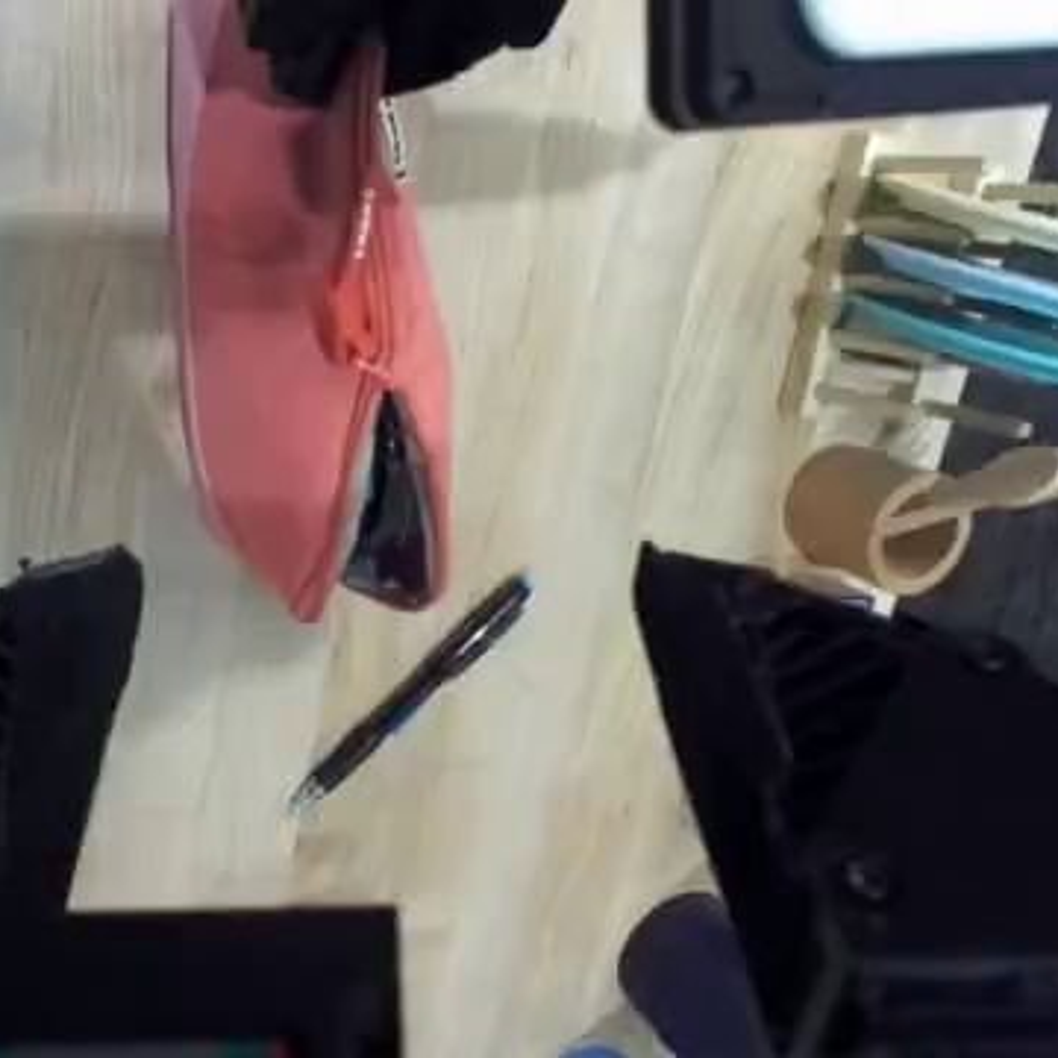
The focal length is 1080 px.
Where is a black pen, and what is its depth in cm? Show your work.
Pixel: (409, 692)
Edge pixels: (296, 812), (531, 577)
Span in the image = sqrt((531 - 296)^2 + (812 - 577)^2) = 332 px
Real span ≈ 14.8 cm
Distance from the camera = focal length * real span / span in the image = 1080 * 14.8 / 332 = 48.1 cm
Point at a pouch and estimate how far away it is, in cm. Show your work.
Pixel: (298, 351)
Edge pixels: (176, 315), (434, 300)
Span in the image = sqrt((434 - 176)^2 + (315 - 300)^2) = 258 px
Real span ≈ 9.2 cm
Distance from the camera = focal length * real span / span in the image = 1080 * 9.2 / 258 = 38.5 cm
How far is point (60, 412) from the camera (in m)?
0.398
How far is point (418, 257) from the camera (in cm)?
35.2
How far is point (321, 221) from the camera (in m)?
0.339
